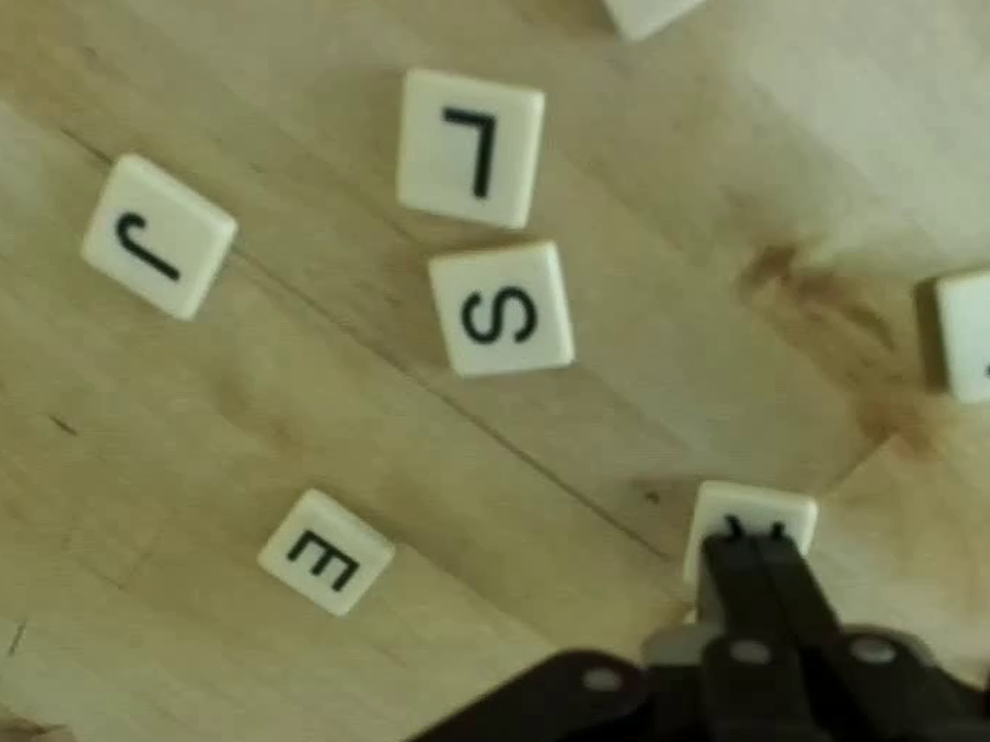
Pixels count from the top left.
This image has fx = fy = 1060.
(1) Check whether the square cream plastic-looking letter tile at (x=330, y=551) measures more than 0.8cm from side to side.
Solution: Yep.
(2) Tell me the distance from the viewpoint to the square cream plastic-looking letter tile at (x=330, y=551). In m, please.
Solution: 0.183
